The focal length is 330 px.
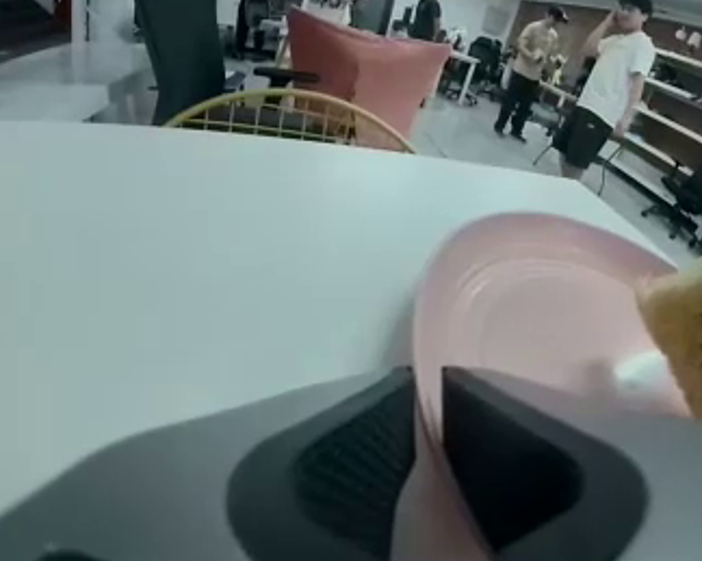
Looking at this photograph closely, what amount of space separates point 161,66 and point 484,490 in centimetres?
92.9

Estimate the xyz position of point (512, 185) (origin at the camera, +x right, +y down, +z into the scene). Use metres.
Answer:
(0.173, -0.101, 0.314)

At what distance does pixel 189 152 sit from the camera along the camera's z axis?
24.9cm

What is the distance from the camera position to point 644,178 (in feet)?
9.782

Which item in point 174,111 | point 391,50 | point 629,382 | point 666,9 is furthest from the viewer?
point 666,9

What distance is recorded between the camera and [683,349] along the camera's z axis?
0.327ft

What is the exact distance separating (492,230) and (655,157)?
4.752 meters

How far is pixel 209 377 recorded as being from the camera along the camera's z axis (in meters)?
0.139

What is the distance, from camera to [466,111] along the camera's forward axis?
3766 millimetres

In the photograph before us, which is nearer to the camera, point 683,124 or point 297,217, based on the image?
point 297,217

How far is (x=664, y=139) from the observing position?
8.699 ft

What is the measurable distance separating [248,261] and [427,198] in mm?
156

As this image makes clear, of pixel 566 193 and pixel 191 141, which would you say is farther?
pixel 566 193

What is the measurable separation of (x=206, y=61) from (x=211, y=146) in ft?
2.805

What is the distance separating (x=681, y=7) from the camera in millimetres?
1968

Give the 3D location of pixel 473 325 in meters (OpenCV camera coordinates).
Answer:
(0.059, 0.024, 0.154)

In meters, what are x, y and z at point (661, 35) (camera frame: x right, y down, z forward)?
(4.006, -3.128, 2.267)

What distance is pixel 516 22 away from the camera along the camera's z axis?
4.044 meters

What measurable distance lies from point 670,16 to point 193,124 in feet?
18.684

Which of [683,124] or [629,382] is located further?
[683,124]

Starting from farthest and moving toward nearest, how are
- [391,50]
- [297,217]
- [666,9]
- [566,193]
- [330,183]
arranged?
[666,9] > [391,50] > [566,193] > [330,183] > [297,217]

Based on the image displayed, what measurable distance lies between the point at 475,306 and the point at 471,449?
0.081 meters

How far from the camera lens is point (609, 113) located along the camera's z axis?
1456 millimetres
